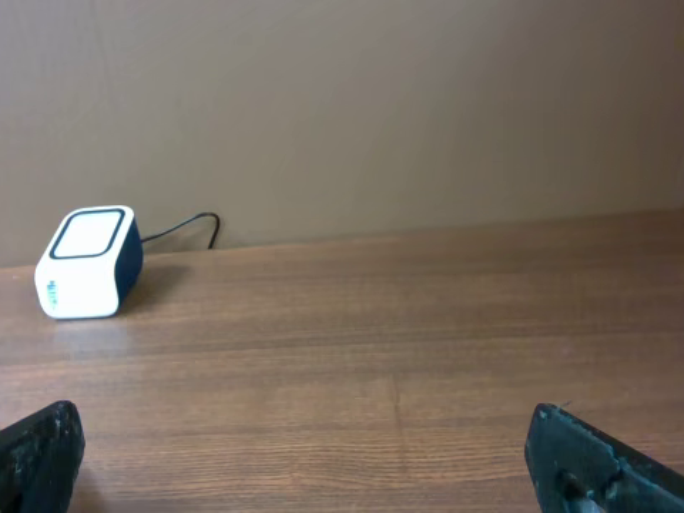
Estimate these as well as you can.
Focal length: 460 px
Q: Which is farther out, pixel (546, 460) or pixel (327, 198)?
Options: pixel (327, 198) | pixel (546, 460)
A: pixel (327, 198)
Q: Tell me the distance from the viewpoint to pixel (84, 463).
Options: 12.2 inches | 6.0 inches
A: 12.2 inches
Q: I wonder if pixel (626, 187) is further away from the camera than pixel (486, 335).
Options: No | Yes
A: Yes
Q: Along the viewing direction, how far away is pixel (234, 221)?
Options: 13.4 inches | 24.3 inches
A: 24.3 inches
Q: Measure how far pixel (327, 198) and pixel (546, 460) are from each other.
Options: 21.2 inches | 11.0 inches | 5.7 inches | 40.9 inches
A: 21.2 inches
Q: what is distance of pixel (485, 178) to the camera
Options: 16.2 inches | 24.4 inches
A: 24.4 inches
